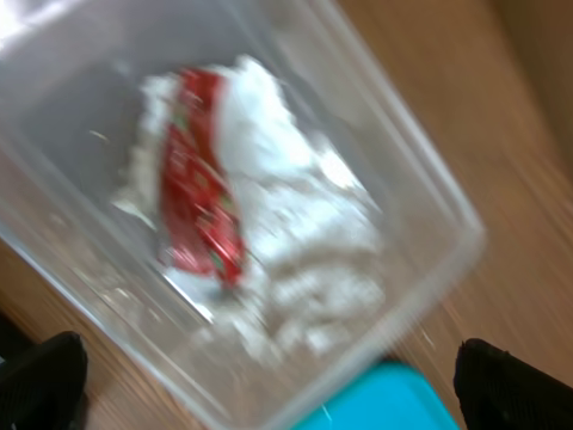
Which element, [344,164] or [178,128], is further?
[344,164]

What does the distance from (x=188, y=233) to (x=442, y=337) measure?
24.9 cm

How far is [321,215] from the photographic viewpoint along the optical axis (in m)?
0.285

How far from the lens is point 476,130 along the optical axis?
330 millimetres

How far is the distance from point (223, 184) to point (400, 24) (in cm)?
19.1

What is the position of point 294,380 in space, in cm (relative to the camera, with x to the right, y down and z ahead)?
(0.5, 10.6, 24.9)

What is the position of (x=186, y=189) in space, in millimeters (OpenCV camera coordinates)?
(-62, -16, 238)

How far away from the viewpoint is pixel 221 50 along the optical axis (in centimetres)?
27.5

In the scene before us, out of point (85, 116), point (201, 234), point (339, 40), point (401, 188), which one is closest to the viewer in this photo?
point (201, 234)

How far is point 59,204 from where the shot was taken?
0.265 meters

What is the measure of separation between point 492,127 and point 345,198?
0.482ft

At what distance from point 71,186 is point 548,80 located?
1.257 ft

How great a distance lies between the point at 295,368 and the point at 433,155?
202 mm

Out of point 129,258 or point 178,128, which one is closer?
point 178,128

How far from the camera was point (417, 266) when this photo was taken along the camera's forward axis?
1.100 feet

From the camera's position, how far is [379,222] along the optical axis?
319 mm

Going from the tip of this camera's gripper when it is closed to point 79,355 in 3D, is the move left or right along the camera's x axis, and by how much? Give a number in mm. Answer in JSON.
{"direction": "left", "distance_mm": 46}

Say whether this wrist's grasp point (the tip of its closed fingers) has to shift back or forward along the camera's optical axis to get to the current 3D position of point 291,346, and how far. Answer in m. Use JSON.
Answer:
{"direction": "forward", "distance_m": 0.149}

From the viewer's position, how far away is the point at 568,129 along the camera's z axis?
0.329m

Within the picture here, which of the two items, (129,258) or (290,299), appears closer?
(290,299)

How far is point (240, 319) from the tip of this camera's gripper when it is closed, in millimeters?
178

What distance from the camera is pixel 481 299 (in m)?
0.354

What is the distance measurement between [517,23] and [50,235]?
0.399 metres

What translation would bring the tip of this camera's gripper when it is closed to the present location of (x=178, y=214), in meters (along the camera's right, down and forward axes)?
(-0.063, -0.034, 0.146)

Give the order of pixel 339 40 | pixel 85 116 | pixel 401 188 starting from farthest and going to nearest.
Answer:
pixel 401 188 → pixel 339 40 → pixel 85 116

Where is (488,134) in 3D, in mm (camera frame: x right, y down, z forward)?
(171, -68, 333)

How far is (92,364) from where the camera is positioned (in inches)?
11.24
